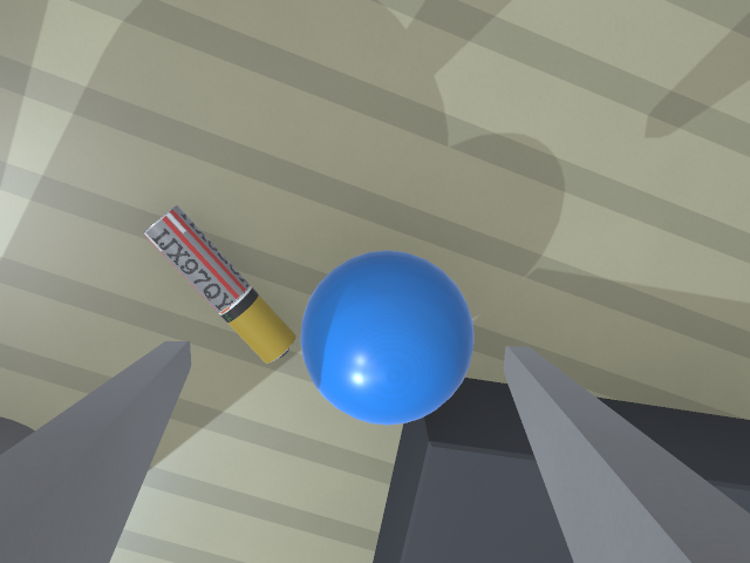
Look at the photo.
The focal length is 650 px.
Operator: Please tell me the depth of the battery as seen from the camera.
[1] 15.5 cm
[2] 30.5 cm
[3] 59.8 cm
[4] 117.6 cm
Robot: [1] 15.5 cm
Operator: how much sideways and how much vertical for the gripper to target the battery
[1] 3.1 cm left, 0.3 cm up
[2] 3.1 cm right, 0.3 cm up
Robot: [1] 3.1 cm left, 0.3 cm up
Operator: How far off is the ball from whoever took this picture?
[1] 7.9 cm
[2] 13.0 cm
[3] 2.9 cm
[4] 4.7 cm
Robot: [2] 13.0 cm
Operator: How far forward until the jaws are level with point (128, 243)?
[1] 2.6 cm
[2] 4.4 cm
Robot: [2] 4.4 cm
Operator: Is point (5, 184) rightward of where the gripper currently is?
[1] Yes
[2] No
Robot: [2] No
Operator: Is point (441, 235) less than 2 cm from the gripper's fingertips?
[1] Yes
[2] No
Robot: [2] No
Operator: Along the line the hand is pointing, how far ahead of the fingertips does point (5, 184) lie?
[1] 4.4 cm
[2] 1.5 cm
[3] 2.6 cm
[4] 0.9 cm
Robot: [1] 4.4 cm
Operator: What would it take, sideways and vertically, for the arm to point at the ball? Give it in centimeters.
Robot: 0.8 cm right, 0.1 cm up
